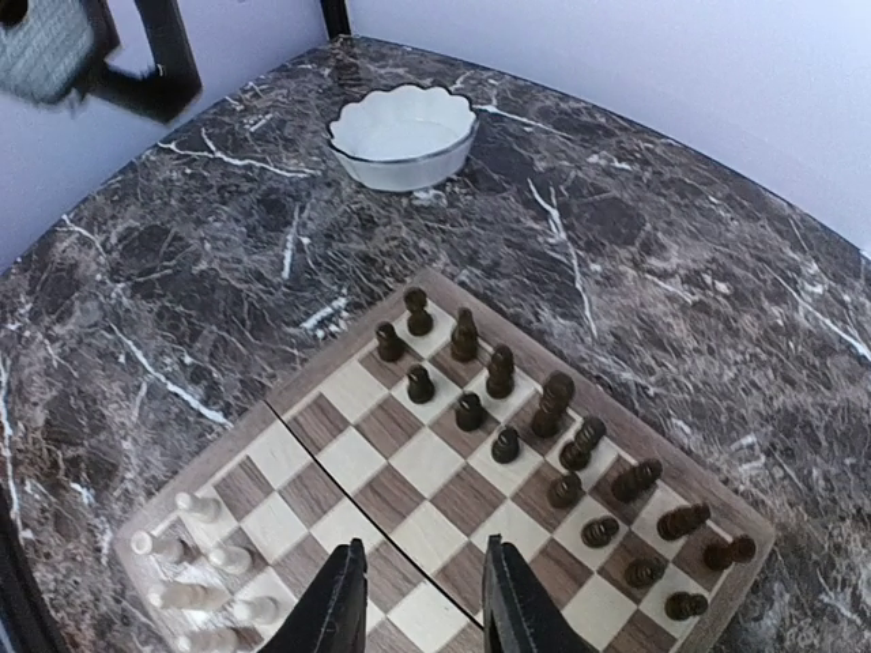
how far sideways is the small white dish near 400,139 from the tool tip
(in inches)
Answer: left 0.9 in
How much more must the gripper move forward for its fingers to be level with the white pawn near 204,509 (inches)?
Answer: roughly 3.9 in
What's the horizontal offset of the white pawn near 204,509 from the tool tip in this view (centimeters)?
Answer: left 12.2 cm
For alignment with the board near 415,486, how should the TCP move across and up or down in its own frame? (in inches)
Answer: left 0.2 in, down 3.6 in
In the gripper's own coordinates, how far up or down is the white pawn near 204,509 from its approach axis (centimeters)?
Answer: down 10.3 cm
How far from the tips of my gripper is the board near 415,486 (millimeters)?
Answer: roughly 149 mm
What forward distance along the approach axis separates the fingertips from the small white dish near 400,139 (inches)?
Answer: roughly 16.3 in
